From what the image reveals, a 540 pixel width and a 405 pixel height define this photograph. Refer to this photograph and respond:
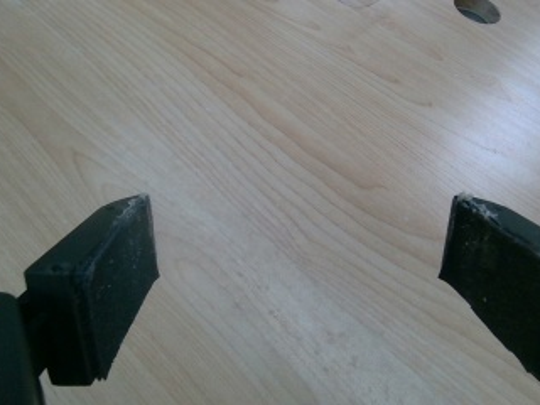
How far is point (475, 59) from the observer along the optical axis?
0.350 metres

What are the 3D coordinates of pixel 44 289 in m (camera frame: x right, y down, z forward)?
(-0.040, 0.015, 0.066)

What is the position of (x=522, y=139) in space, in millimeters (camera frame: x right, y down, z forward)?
(212, -53, 301)

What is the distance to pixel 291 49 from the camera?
0.334 m

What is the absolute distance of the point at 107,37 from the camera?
0.322 m

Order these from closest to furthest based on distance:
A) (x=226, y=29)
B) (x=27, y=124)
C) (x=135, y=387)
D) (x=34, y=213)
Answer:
1. (x=135, y=387)
2. (x=34, y=213)
3. (x=27, y=124)
4. (x=226, y=29)

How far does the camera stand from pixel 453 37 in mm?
365

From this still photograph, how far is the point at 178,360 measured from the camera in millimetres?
196

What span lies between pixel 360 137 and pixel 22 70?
0.273 meters

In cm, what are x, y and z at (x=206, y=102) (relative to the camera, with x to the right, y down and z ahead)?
(-5.0, -8.0, 29.3)

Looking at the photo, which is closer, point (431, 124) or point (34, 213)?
point (34, 213)

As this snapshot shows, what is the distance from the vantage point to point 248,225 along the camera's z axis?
9.46 inches

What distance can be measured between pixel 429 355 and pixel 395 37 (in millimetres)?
293

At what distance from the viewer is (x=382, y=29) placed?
0.363 m

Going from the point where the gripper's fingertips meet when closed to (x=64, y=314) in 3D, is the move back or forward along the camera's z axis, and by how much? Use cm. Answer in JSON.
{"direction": "back", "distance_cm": 4.5}

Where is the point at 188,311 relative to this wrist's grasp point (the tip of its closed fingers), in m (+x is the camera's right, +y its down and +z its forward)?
(-0.058, 0.055, 0.097)

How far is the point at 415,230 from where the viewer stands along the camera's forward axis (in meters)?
0.248

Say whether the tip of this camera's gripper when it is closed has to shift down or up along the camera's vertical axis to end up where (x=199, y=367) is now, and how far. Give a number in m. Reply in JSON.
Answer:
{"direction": "down", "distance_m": 0.081}

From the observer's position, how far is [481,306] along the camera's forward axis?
8.5 centimetres

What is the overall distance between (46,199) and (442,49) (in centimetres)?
36.6

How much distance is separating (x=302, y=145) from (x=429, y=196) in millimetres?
100

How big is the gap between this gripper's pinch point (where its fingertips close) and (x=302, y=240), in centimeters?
12.8

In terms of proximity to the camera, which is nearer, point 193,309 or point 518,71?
point 193,309

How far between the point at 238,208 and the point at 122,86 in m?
0.145

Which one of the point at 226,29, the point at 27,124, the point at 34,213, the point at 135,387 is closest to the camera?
the point at 135,387

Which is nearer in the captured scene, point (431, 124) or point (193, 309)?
point (193, 309)

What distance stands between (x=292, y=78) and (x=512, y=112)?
0.196m
